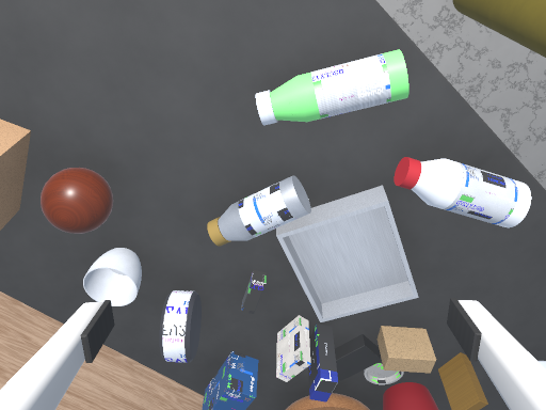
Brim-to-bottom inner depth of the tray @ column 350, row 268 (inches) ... 1.0 inches
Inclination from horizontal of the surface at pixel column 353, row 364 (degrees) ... 0°
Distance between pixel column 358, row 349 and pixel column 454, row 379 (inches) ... 5.7 inches
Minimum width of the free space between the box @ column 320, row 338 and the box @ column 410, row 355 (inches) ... 2.6 inches
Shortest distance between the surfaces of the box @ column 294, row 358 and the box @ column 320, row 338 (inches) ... 0.5 inches
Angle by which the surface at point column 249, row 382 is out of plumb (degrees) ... 0°
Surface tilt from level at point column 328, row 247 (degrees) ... 0°
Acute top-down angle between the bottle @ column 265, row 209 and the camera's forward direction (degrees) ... 58°
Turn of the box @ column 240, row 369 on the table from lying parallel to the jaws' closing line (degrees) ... 62°
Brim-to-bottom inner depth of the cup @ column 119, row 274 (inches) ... 1.7 inches
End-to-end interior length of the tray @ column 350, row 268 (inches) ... 5.4 inches
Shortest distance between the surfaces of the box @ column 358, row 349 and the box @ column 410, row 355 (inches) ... 0.3 inches
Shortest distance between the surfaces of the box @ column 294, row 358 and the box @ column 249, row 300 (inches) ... 2.3 inches
